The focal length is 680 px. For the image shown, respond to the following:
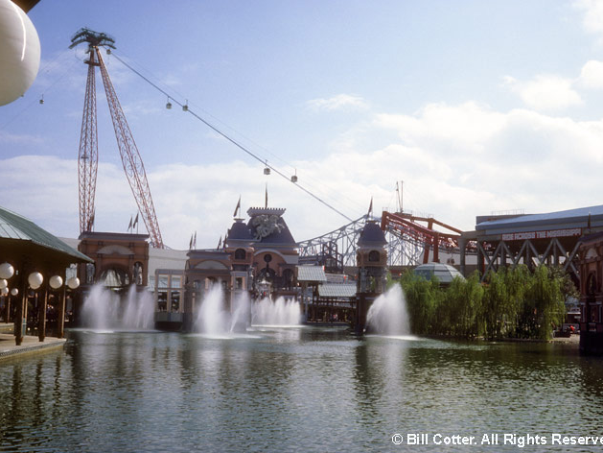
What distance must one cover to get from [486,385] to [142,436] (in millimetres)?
13334

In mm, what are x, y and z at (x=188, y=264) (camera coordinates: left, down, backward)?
(13022, 4357, -78071)

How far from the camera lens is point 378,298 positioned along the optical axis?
7320 cm

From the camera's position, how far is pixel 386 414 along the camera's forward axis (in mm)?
16895

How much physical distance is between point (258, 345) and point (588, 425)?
30.2 m

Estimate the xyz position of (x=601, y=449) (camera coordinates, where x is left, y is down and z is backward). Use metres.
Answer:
(-5.83, 4.33, -13.26)

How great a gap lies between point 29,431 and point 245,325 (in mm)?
54594

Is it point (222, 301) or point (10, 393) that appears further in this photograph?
point (222, 301)

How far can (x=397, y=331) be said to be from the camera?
6628cm

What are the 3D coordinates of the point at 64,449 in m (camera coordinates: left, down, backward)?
(4.23, 3.98, -12.09)

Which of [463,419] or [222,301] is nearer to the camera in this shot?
[463,419]

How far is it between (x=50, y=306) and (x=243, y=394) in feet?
184

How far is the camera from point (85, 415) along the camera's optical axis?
1553cm

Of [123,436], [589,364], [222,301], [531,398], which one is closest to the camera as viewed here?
[123,436]

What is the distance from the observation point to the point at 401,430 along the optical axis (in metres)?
14.8

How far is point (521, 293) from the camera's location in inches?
2198

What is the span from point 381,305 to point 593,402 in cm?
5189

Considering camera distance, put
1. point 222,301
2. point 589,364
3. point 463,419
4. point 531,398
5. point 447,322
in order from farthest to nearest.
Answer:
point 222,301 > point 447,322 > point 589,364 > point 531,398 > point 463,419

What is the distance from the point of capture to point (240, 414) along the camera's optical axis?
53.8 ft

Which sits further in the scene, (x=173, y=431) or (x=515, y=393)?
(x=515, y=393)

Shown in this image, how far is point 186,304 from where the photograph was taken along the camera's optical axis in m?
69.0

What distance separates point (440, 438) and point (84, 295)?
210ft

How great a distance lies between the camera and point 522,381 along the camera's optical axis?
24371 mm
